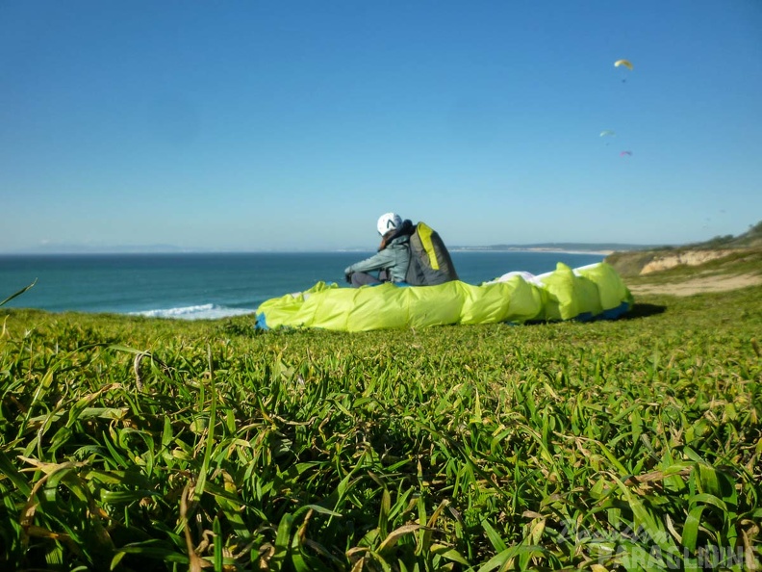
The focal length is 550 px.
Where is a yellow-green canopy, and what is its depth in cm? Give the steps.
Position in the image: (453, 303)
Edge pixels: (257, 315), (629, 292)
Apparent span = sqrt((629 - 257)^2 + (315 - 292)^2) = 373 px
True span ≈ 312.3 cm
Depth = focal length * true span / apparent span = 550 * 312.3 / 373 = 460.5 cm
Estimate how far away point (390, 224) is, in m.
5.907
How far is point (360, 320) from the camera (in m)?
4.302
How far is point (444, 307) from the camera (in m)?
4.480
